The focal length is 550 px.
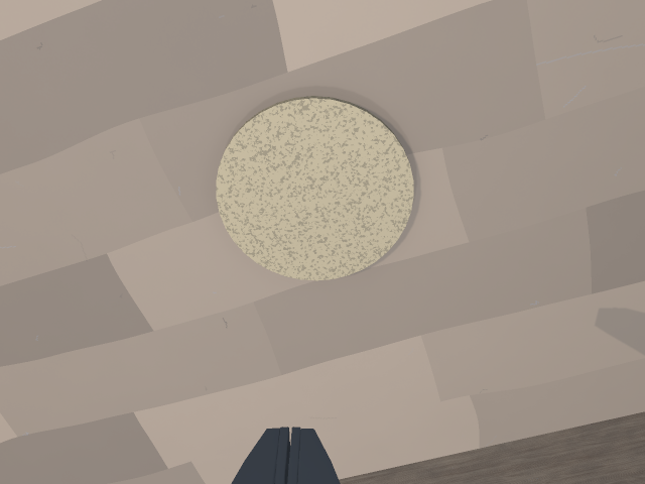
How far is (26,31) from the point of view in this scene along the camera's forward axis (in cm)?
22.2

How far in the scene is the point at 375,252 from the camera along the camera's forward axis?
0.266 meters

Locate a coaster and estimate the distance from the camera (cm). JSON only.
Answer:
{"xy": [314, 188], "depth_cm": 25.0}

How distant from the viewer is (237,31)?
22.2cm

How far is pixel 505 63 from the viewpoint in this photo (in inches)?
8.98

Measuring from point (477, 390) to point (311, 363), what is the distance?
0.096 m

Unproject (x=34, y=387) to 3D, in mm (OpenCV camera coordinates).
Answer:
(-162, 82, 313)

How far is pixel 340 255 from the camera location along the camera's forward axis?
0.877ft

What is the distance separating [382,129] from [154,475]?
259 millimetres

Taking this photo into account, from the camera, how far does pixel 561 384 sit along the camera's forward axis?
31.2cm

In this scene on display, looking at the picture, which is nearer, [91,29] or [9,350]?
[91,29]

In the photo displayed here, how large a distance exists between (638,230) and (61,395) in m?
0.318

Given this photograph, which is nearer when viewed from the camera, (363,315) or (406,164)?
(406,164)

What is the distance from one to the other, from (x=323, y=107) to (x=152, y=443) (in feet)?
0.750

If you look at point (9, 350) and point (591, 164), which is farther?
point (9, 350)

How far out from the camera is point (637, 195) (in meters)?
0.257

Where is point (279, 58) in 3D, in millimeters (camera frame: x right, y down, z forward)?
(-18, -75, 227)

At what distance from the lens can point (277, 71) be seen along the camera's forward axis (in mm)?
230
